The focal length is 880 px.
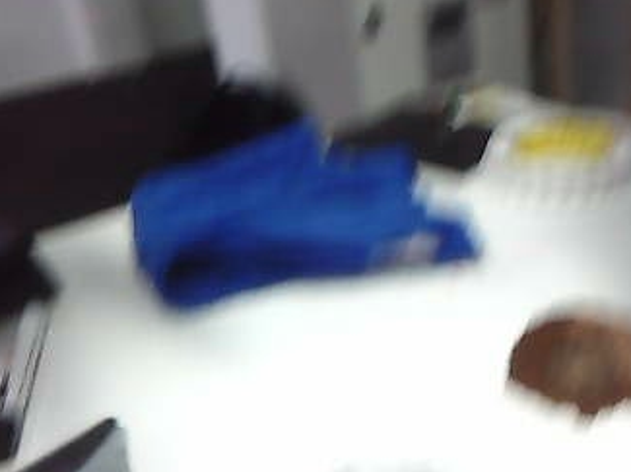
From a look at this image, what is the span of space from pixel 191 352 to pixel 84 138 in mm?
2627

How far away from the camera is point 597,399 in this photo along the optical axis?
41.1 centimetres

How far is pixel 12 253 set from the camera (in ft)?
1.952

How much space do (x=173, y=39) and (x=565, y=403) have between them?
342.5cm

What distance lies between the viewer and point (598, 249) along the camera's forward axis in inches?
21.10

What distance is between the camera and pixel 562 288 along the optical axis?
50.4 centimetres

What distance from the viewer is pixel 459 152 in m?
0.678

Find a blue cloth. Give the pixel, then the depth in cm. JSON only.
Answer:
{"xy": [288, 216], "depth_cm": 56.8}

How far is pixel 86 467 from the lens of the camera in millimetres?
102

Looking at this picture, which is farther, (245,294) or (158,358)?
(245,294)

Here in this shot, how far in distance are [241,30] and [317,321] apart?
177.2 centimetres

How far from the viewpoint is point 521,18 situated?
6.206 feet

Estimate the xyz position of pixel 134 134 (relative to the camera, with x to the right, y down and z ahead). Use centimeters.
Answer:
(-59.6, -33.6, 297.0)

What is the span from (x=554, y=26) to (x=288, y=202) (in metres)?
1.523

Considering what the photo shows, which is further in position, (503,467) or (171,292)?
(171,292)

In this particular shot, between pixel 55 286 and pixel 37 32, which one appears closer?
pixel 55 286

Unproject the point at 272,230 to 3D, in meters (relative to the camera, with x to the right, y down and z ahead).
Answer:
(-0.026, -0.004, 0.548)

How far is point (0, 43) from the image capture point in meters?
3.447
